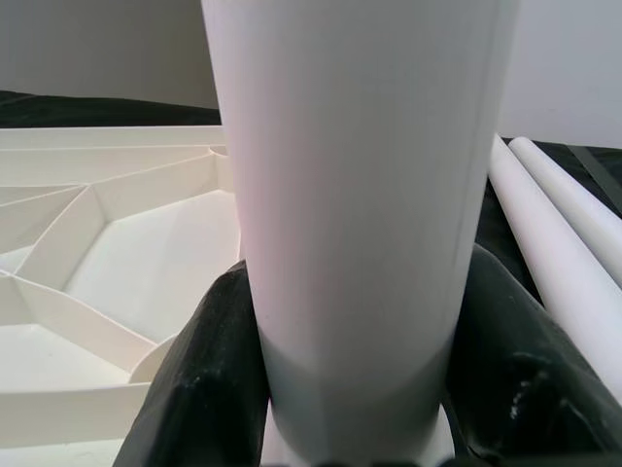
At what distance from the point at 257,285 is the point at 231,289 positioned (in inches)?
0.45

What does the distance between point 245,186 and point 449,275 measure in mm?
33

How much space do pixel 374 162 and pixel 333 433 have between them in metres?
0.048

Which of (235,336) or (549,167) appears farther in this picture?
(549,167)

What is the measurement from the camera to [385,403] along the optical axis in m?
0.063

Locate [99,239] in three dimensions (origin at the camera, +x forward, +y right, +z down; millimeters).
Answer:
(277, -152, 8)

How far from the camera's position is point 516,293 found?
0.205ft

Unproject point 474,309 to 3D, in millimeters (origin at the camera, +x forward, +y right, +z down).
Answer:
(62, 26, 13)

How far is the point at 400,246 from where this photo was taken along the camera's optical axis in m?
0.053

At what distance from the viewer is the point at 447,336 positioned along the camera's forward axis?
0.063 m

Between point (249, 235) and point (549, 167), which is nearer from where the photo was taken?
point (249, 235)

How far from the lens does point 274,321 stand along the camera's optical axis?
0.198 ft

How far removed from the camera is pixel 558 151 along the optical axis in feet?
1.591

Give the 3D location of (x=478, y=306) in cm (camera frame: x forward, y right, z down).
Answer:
(6.1, 2.6, 1.2)

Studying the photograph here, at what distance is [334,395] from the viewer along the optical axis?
2.46 inches

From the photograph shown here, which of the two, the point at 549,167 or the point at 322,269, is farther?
the point at 549,167

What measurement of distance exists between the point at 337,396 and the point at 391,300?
0.065ft

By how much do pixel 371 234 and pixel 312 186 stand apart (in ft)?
0.034

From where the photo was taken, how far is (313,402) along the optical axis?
65mm

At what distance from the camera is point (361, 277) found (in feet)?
0.176

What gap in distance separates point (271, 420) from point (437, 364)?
3.5 centimetres
